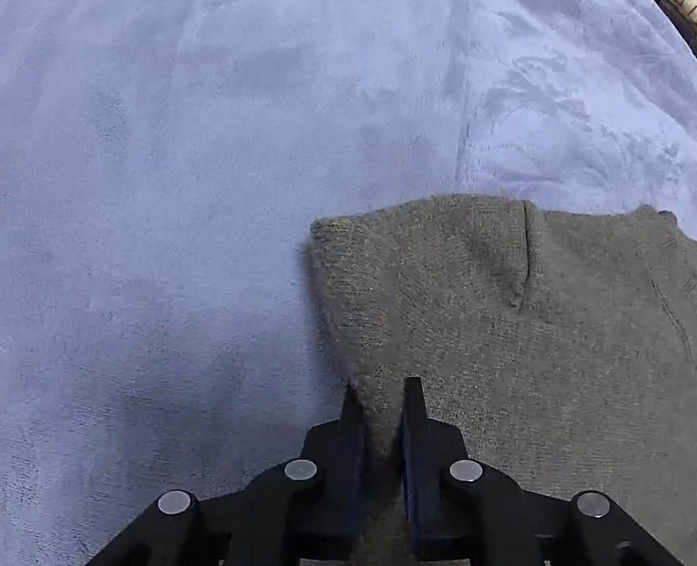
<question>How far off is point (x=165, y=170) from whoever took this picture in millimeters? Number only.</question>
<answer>124</answer>
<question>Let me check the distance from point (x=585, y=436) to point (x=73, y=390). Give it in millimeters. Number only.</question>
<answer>185</answer>
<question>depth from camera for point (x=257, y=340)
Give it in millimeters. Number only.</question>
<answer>122</answer>
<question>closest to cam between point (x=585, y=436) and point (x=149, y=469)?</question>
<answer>point (x=149, y=469)</answer>
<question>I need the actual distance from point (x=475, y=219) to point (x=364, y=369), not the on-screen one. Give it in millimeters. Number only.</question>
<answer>73</answer>
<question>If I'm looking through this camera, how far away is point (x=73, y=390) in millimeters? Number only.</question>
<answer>102</answer>
